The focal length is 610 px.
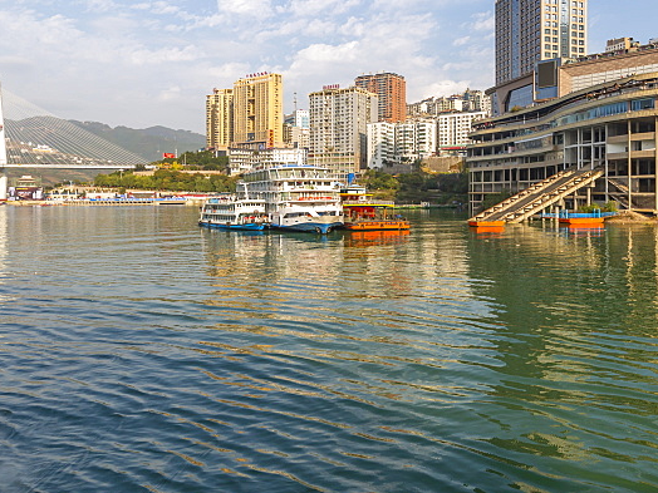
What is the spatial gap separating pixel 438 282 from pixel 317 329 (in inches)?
456

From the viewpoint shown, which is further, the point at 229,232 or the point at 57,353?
the point at 229,232

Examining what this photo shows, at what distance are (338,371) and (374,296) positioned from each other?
11.7 metres

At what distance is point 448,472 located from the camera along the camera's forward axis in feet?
34.7

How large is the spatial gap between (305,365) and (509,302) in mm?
11484

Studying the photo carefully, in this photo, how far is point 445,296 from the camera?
2772 cm

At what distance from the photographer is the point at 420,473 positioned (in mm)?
10585

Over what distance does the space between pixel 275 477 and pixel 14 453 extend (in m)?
5.17

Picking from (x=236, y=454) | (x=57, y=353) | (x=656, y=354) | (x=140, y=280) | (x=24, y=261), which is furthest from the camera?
(x=24, y=261)

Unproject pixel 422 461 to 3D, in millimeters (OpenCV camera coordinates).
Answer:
(1713, 3764, 11073)

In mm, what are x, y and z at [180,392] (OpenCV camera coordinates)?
(-3515, 3481, 15851)

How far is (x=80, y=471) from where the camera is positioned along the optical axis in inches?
455

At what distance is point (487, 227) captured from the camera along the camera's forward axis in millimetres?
67674

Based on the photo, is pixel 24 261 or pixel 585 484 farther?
pixel 24 261

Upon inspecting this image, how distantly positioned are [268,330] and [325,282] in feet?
36.2

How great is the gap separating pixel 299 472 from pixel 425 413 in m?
3.51

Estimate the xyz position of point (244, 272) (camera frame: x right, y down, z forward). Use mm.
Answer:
(-4954, 1494, 38228)

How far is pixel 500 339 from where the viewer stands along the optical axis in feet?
63.7

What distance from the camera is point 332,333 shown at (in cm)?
2148

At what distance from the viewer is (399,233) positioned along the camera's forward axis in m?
63.0

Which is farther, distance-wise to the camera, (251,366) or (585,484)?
(251,366)

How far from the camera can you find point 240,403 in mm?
14775

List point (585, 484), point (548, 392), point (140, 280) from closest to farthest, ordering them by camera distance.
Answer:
point (585, 484)
point (548, 392)
point (140, 280)
